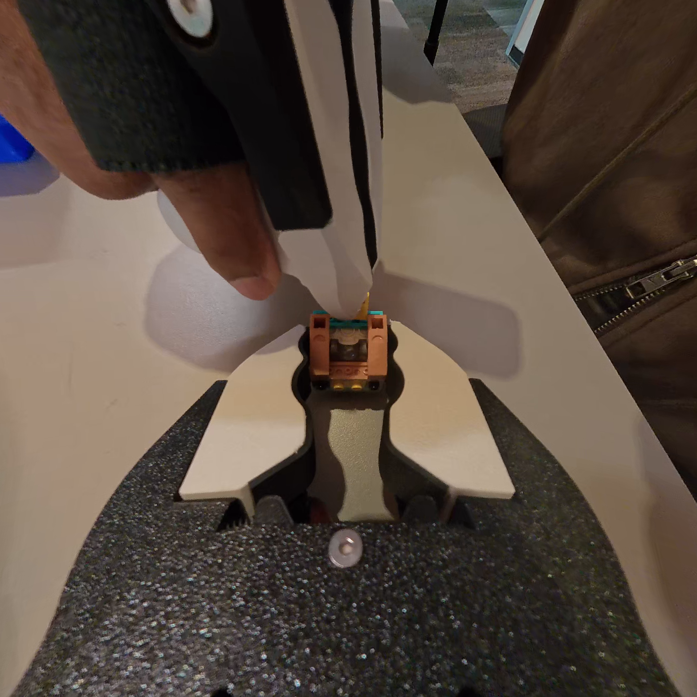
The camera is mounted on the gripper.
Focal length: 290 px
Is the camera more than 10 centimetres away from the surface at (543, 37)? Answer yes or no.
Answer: Yes.
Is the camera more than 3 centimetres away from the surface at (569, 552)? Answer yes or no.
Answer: Yes.
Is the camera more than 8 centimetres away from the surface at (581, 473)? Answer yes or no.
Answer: Yes.
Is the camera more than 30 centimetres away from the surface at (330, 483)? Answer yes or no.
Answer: No.
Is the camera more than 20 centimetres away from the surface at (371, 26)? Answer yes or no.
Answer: No.
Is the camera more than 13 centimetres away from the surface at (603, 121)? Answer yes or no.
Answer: Yes.
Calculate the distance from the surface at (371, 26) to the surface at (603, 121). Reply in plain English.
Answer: About 15.9 centimetres.
